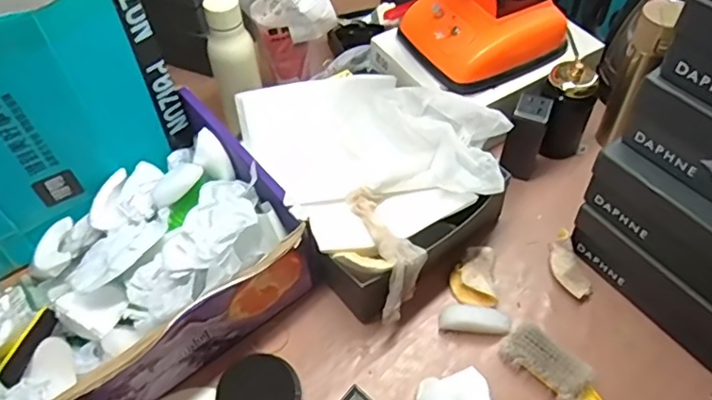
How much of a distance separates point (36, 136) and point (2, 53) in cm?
10.8

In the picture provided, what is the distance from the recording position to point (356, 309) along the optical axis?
2.415 feet

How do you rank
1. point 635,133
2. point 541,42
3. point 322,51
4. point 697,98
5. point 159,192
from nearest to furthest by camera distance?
point 697,98
point 635,133
point 159,192
point 541,42
point 322,51

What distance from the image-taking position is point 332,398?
0.661 metres

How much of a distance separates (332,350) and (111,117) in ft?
1.320

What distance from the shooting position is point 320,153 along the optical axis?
80.3 centimetres

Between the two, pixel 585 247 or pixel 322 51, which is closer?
pixel 585 247

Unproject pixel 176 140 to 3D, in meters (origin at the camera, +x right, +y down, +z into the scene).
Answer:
(-0.251, -0.085, 0.811)

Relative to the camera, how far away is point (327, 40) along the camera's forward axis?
104.4cm

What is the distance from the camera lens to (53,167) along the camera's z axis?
713 millimetres

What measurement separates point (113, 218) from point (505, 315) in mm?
506

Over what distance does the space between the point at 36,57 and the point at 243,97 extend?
0.257 metres

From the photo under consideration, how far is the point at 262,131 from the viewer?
2.630ft

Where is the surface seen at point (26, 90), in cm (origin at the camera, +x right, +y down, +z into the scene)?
(-36.0, -12.1, 63.4)

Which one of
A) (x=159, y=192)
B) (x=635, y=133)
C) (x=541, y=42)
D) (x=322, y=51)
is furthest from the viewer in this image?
(x=322, y=51)

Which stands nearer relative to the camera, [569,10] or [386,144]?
[386,144]

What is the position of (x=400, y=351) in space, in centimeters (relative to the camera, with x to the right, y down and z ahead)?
(5.5, 18.5, 70.9)

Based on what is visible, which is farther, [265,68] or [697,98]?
[265,68]

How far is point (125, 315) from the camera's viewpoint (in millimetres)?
664

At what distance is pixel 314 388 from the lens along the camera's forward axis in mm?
695

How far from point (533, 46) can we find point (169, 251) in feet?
1.876

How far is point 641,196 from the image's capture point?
0.620 metres

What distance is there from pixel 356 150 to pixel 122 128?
12.05 inches
